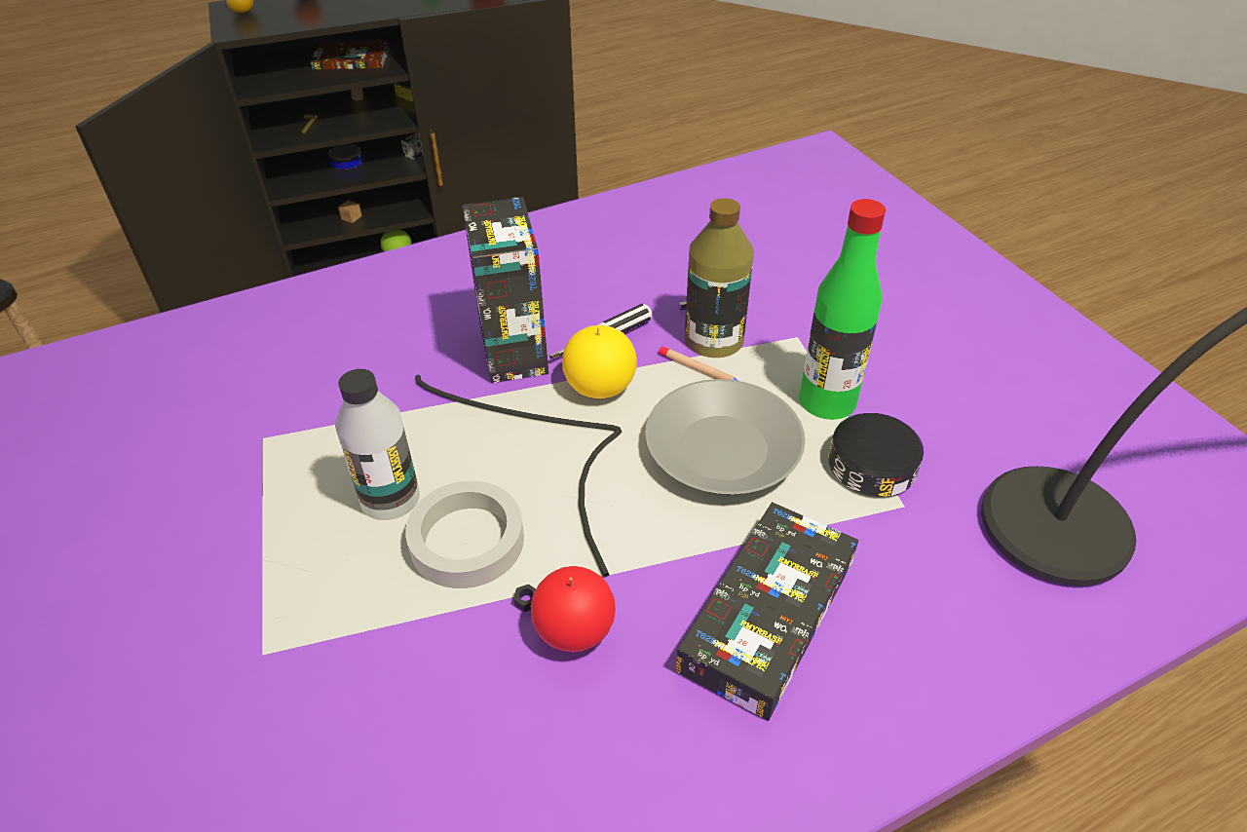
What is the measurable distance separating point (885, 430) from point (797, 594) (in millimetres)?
216

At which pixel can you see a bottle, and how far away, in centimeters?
[845,319], 85.1 centimeters

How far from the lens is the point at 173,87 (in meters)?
1.983

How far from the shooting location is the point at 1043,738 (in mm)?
715

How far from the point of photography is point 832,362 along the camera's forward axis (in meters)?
0.890

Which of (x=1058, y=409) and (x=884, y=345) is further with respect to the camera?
(x=884, y=345)

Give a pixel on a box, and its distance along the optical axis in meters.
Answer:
(767, 610), 0.742 meters

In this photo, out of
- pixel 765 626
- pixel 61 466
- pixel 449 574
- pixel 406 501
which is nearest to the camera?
pixel 765 626

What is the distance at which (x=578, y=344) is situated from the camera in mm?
928

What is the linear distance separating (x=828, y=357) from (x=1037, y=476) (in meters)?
0.223

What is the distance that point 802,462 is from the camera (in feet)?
2.958

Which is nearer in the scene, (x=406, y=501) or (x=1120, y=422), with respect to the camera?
(x=1120, y=422)

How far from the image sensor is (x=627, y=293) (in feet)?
3.587

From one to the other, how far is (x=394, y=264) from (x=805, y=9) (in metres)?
3.289

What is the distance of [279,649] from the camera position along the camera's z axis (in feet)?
2.490

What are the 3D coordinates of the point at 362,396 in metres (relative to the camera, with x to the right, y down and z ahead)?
(-0.215, -0.016, 0.761)

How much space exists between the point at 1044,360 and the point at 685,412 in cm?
40.6

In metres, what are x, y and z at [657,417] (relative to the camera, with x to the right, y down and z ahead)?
(0.033, 0.001, 0.917)

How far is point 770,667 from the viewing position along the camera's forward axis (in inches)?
27.77
